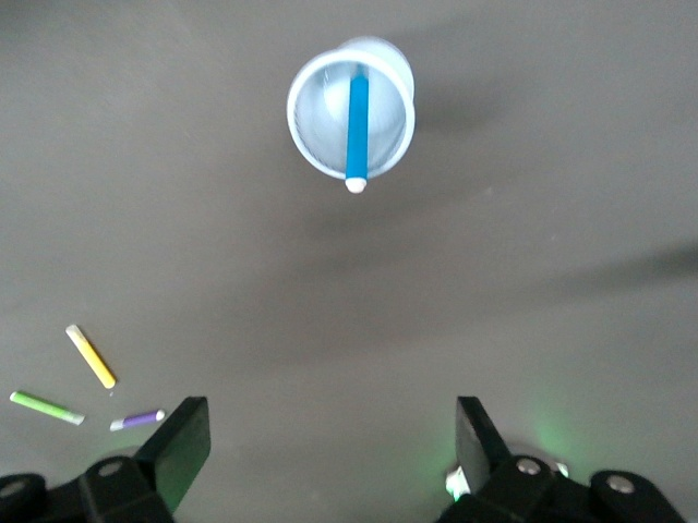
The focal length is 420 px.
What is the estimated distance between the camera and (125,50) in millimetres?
391

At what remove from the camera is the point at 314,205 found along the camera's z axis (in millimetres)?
456

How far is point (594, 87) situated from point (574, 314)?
252 millimetres

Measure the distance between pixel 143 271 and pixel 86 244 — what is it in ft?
0.257

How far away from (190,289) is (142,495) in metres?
0.493

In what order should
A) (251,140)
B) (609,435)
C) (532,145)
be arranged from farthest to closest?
(609,435) → (251,140) → (532,145)

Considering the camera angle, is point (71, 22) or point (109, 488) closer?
point (109, 488)

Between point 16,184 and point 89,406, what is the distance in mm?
460

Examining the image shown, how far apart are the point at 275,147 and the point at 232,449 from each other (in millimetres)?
605

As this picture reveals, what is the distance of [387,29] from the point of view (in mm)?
348

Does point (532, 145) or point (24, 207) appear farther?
point (24, 207)

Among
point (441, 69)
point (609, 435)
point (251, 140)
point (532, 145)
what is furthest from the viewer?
point (609, 435)

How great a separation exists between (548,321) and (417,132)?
0.277 m

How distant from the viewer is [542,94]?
35.7 cm

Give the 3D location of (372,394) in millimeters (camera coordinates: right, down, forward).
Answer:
(31, 196, 626)

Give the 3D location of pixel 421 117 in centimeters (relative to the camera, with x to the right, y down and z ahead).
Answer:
(6.4, -13.3, 38.4)

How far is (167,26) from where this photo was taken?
1.226 ft

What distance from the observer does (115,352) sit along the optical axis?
2.189ft

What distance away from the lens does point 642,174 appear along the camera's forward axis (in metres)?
0.382

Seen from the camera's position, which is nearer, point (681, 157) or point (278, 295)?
point (681, 157)

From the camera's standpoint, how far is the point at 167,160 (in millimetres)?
452

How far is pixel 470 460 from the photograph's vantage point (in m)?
0.128

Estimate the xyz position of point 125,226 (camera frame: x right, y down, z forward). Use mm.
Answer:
(-276, -45, 513)
